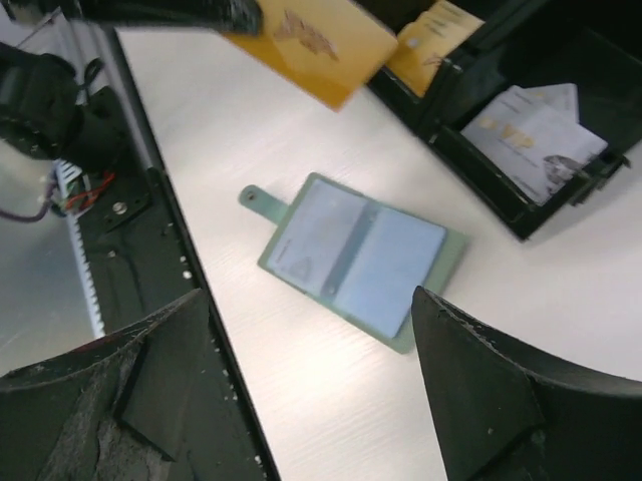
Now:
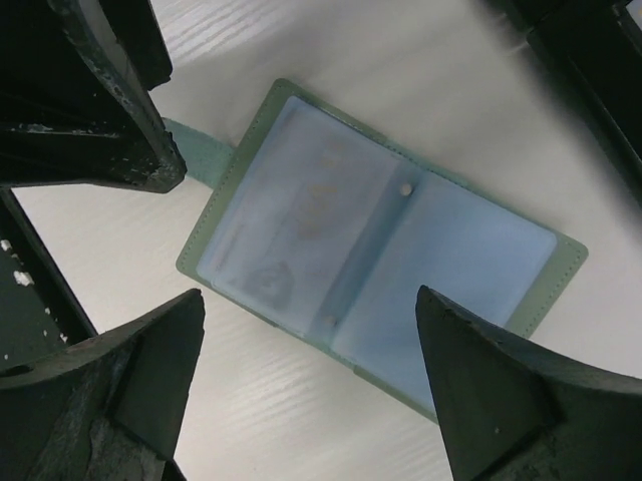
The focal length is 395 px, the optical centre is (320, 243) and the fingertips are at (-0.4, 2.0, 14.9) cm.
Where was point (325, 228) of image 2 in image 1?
[329, 238]
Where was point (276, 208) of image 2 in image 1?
[306, 230]
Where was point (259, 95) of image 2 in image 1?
[302, 180]
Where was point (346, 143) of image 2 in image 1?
[341, 197]
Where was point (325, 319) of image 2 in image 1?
[329, 287]
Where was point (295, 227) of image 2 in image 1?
[315, 239]
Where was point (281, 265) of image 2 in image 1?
[307, 258]
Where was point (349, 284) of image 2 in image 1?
[341, 267]
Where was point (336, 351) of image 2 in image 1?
[335, 306]
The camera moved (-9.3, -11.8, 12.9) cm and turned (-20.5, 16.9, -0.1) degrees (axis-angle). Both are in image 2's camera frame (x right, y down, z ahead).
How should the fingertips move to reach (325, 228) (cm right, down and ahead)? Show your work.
Match in image 1: (329, 238)
Lens distortion: small
Corrected for the turn = (329, 238) rotated by (20.5, -16.9, 0.1) degrees = (205, 85)
Parallax in y = 85 - 228 = -143 px
Pixels from centre = 85 - 243 = -158 px
Depth = (focal length * move down - pixels from centre * move ahead) / parallax = (395 * (-11.8) - (-158) * 12.9) / (-143) = (-4661 - (-2038.2)) / (-143) = -2622.8 / (-143) = 18.3 cm
Right of the camera = (x - centre x) * depth / focal length = (325 - 320) * 18.3 / 395 = 0.2 cm
Down from the camera = (y - centre y) * depth / focal length = (228 - 243) * 18.3 / 395 = -0.7 cm
From the fingertips = (right, down, depth) - fingertips = (0.2, -0.7, 18.3) - (-0.4, 2.0, 14.9) = (0.6, -2.7, 3.4) cm
Would closing now pinch that exact spot? no
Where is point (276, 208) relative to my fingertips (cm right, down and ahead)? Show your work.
Match in image 1: (306, 230)
Lens distortion: small
Corrected for the turn = (306, 230) rotated by (20.5, -16.9, 0.1) degrees = (177, 74)
Parallax in y = 74 - 208 = -134 px
Pixels from centre = 74 - 243 = -169 px
Depth = (focal length * move down - pixels from centre * move ahead) / parallax = (395 * (-11.8) - (-169) * 12.9) / (-134) = (-4661 - (-2180.1)) / (-134) = -2480.9 / (-134) = 18.5 cm
Right of the camera = (x - centre x) * depth / focal length = (276 - 320) * 18.5 / 395 = -2.1 cm
Down from the camera = (y - centre y) * depth / focal length = (208 - 243) * 18.5 / 395 = -1.6 cm
From the fingertips = (right, down, depth) - fingertips = (-2.1, -1.6, 18.5) - (-0.4, 2.0, 14.9) = (-1.7, -3.6, 3.6) cm
Would closing now pinch that exact spot? no
